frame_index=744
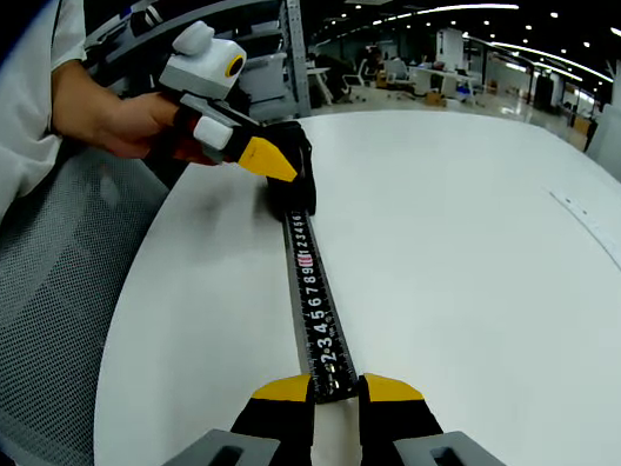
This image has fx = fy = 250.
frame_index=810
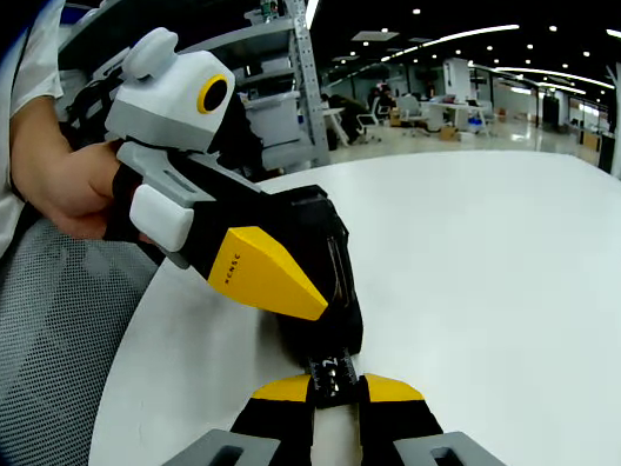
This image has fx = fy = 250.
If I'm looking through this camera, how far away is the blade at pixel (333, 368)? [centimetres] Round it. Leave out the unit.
12
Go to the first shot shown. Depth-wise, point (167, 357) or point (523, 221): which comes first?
point (167, 357)
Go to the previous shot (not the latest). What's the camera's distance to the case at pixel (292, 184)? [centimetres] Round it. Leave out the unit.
23
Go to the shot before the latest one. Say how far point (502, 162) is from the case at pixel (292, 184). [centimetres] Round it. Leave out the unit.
32
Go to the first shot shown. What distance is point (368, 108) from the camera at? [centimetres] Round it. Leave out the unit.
326
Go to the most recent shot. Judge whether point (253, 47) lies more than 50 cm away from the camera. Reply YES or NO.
YES
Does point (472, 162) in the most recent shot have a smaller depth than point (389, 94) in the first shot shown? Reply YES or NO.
YES
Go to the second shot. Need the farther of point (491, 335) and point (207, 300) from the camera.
point (207, 300)
